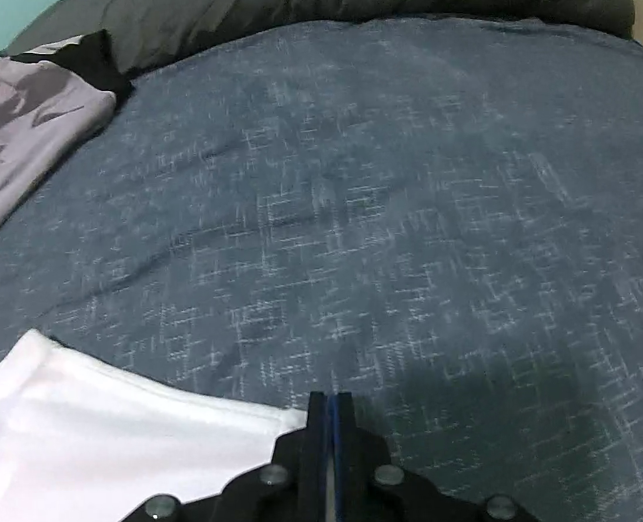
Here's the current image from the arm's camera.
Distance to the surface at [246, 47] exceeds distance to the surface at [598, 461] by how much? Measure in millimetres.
273 millimeters

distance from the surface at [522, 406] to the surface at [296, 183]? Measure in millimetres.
156 millimeters

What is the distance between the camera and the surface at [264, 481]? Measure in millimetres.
70 millimeters

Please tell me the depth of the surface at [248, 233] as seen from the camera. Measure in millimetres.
180 millimeters

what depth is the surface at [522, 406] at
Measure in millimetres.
109 millimeters

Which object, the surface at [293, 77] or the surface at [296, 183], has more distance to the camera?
The surface at [293, 77]

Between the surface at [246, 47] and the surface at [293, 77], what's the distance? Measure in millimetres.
128 millimeters

